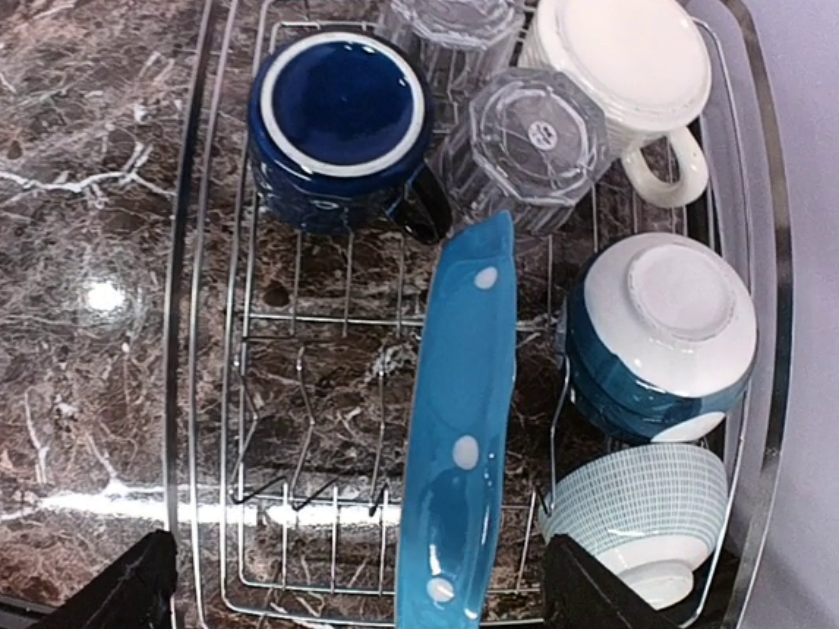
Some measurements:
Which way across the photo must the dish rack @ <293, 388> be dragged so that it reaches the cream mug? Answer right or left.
Right.
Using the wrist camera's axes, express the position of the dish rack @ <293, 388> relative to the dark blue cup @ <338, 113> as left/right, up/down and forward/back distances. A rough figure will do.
Left: 32 millimetres, down: 132 millimetres, forward: 107 millimetres.
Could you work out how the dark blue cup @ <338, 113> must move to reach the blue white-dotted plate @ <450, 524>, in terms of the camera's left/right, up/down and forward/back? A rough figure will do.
Right: 30 millimetres, down: 135 millimetres, back: 90 millimetres.
